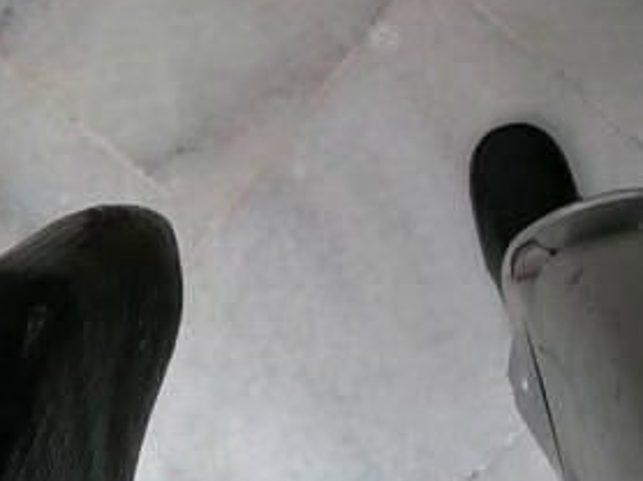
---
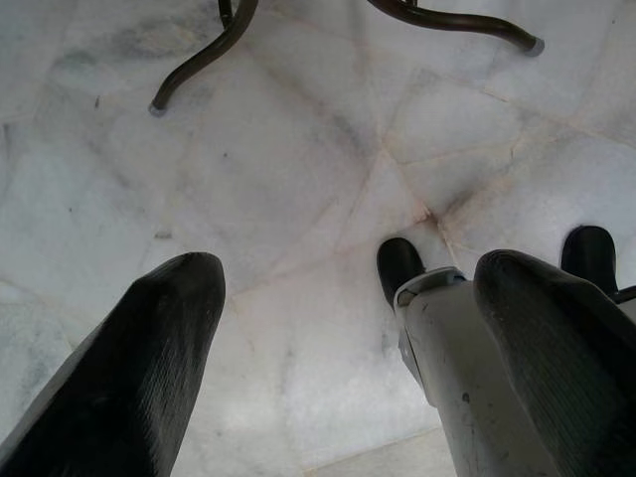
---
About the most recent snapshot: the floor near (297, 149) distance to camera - 676 millimeters.
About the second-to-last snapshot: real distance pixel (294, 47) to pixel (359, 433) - 278 millimeters.
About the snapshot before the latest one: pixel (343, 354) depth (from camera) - 674 millimeters.
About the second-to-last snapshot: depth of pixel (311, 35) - 660 millimeters.
